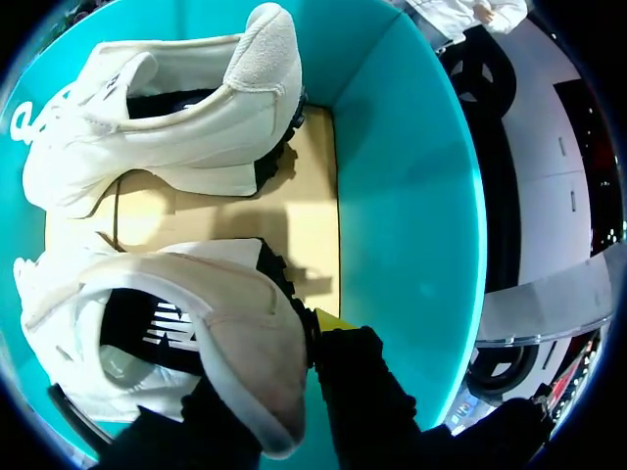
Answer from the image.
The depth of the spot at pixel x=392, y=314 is 0.114 metres.
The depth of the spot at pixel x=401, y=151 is 0.104 metres.
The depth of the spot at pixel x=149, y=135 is 0.066 metres.
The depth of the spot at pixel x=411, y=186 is 0.099 metres.
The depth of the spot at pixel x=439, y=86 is 0.067 metres.
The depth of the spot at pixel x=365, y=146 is 0.139 metres.
